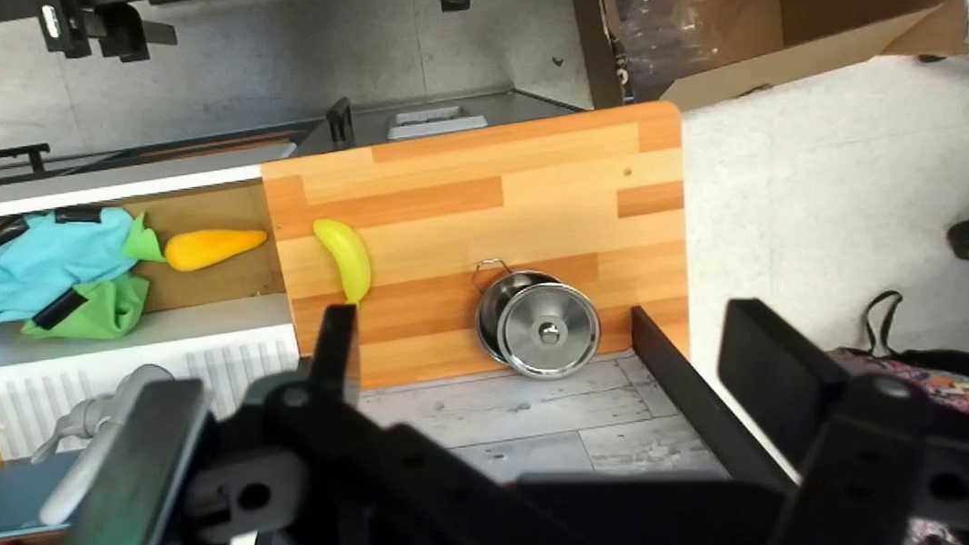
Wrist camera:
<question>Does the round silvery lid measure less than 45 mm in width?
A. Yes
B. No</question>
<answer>B</answer>
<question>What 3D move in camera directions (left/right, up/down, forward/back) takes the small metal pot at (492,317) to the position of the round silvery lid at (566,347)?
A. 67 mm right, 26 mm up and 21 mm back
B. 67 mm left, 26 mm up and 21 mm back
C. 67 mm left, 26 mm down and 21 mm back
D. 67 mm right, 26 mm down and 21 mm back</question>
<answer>D</answer>
